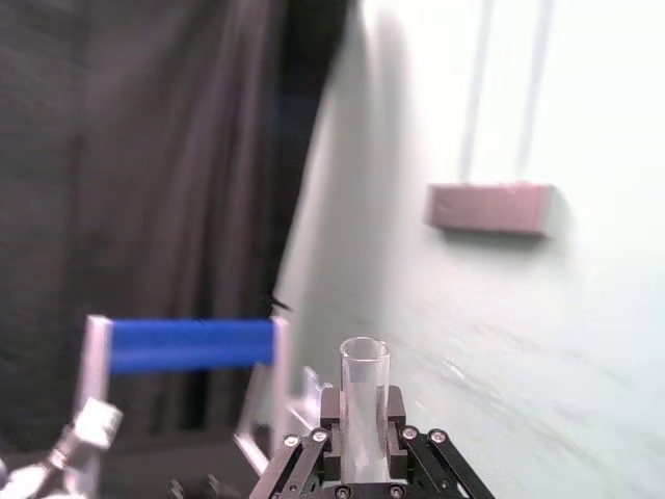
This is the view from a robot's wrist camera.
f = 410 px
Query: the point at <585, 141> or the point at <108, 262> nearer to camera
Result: Should be the point at <585, 141>.
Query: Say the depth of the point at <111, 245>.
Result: The depth is 1.126 m.
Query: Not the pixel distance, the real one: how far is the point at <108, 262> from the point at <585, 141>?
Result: I'd say 1.161 m.
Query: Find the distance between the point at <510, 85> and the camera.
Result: 0.847 m.
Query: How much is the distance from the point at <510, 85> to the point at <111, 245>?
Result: Approximately 1.075 m.
